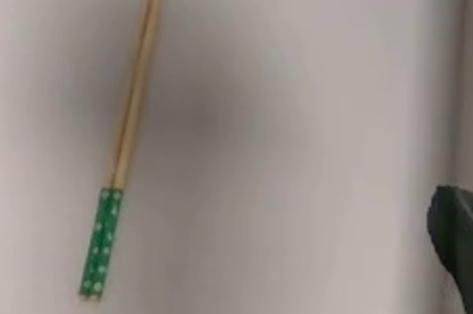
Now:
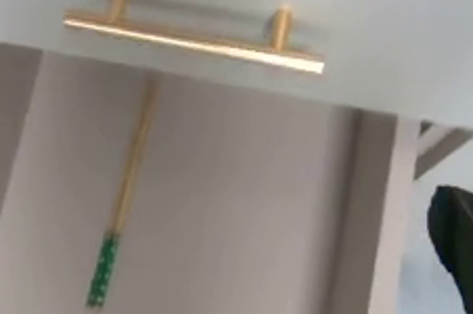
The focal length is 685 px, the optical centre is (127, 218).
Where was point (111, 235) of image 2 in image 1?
[111, 191]
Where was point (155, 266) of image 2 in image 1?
[178, 234]
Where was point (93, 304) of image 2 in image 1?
[88, 295]
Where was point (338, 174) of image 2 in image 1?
[441, 82]
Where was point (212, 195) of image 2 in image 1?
[255, 126]
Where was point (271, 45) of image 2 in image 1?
out of view
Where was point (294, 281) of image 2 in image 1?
[389, 242]
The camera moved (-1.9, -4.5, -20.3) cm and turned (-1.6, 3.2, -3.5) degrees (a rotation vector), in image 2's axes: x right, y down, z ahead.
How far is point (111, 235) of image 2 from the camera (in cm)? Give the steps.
In image 1: (111, 191)
Lens distortion: small
Corrected for the turn = (111, 191) rotated by (1.6, -3.2, 3.5) degrees = (75, 170)
Parallax in y = 170 - 235 = -65 px
Pixels from centre = 170 - 218 = -48 px
Depth = (focal length · move down - pixels from centre · move ahead) / parallax = (685 · (-4.5) - (-48) · (-20.3)) / (-65) = (-3082.5 - 974.4) / (-65) = -4056.9 / (-65) = 62.4 cm
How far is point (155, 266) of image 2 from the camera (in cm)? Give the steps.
In image 1: (178, 234)
Lens distortion: small
Corrected for the turn = (178, 234) rotated by (1.6, -3.2, 3.5) degrees = (139, 217)
Parallax in y = 217 - 266 = -49 px
Pixels from centre = 217 - 218 = -1 px
Depth = (focal length · move down - pixels from centre · move ahead) / parallax = (685 · (-4.5) - (-1) · (-20.3)) / (-49) = (-3082.5 - 20.3) / (-49) = -3102.8 / (-49) = 63.3 cm
